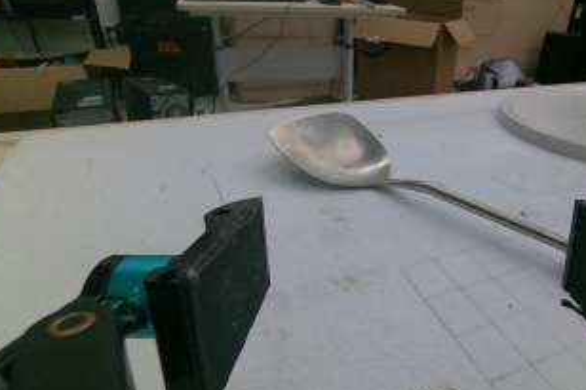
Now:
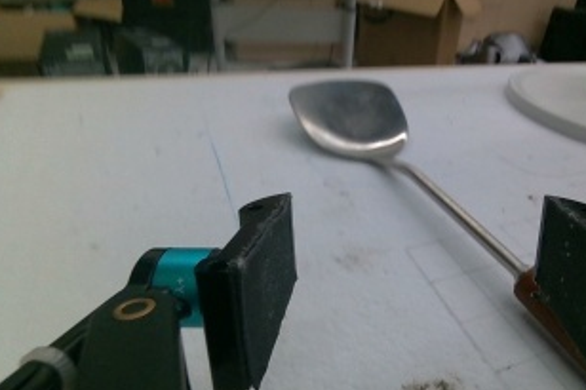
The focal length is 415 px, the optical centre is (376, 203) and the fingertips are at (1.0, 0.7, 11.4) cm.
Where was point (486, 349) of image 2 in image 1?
[480, 360]
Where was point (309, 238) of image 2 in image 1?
[307, 263]
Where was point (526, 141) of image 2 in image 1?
[517, 161]
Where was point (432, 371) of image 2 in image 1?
[428, 384]
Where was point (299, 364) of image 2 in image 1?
[298, 381]
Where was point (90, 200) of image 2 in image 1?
[99, 237]
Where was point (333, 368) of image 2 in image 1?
[332, 384]
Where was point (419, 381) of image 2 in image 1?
out of view
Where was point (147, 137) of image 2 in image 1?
[152, 176]
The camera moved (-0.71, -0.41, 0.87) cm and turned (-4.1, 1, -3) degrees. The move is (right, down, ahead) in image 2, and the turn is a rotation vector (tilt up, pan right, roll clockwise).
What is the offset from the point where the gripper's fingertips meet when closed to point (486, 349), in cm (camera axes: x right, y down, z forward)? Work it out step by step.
In image 1: (480, 360)
Lens distortion: small
Corrected for the turn = (480, 360) rotated by (4.1, -1, 3) degrees = (463, 331)
Shift in x = 463 - 486 = -23 px
Pixels from centre = 463 - 376 = 87 px
Depth = (focal length * move right - pixels from centre * move ahead) / shift = (415 * (-0.71) - 87 * 0.87) / (-23) = (-294.65 - 75.69) / (-23) = -370.34 / (-23) = 16.1 cm
Right of the camera = (x - centre x) * depth / focal length = (486 - 376) * 16.1 / 415 = 4.3 cm
Down from the camera = (y - centre y) * depth / focal length = (349 - 203) * 16.1 / 415 = 5.7 cm
Offset = (right, down, depth) - fingertips = (4.3, 5.7, 16.1) - (1.0, 0.7, 11.4) = (3.3, 5.0, 4.7) cm
Would closing now pinch that exact spot? no
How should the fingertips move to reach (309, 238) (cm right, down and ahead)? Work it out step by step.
In image 1: (307, 263)
Lens distortion: small
Corrected for the turn = (307, 263) rotated by (4.1, -1, 3) degrees = (298, 229)
Shift in x = 298 - 309 = -11 px
Pixels from centre = 298 - 376 = -78 px
Depth = (focal length * move right - pixels from centre * move ahead) / shift = (415 * (-0.71) - (-78) * 0.87) / (-11) = (-294.65 - (-67.86)) / (-11) = -226.79 / (-11) = 20.6 cm
Right of the camera = (x - centre x) * depth / focal length = (309 - 376) * 20.6 / 415 = -3.3 cm
Down from the camera = (y - centre y) * depth / focal length = (238 - 203) * 20.6 / 415 = 1.7 cm
Offset = (right, down, depth) - fingertips = (-3.3, 1.7, 20.6) - (1.0, 0.7, 11.4) = (-4.3, 1.0, 9.2) cm
Would closing now pinch that exact spot? no
